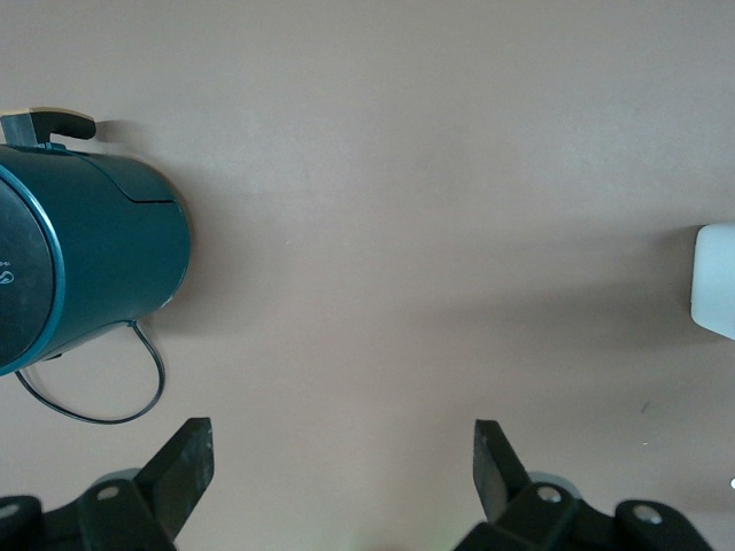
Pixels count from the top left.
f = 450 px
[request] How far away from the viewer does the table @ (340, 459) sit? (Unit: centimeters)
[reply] I'd estimate 67.2 centimeters.
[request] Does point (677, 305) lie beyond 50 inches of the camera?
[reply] no
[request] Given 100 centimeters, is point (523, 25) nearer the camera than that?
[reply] yes
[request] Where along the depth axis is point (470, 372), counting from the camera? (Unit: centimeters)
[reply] 64.4 centimeters from the camera.
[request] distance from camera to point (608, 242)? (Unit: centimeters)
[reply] That's 60.9 centimeters.
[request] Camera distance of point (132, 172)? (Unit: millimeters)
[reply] Looks like 537 millimeters.
